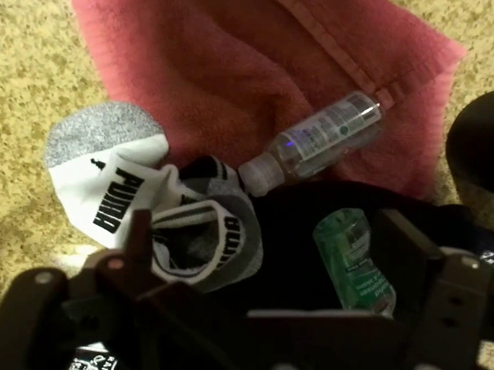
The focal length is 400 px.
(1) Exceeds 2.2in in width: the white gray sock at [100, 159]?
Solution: Yes
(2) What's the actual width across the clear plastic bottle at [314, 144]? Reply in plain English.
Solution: Approximately 1.3in.
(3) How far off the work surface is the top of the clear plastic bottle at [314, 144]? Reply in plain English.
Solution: Its top is 1.8in up.
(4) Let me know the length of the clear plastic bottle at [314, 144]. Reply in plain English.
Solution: Maybe 3.9in.
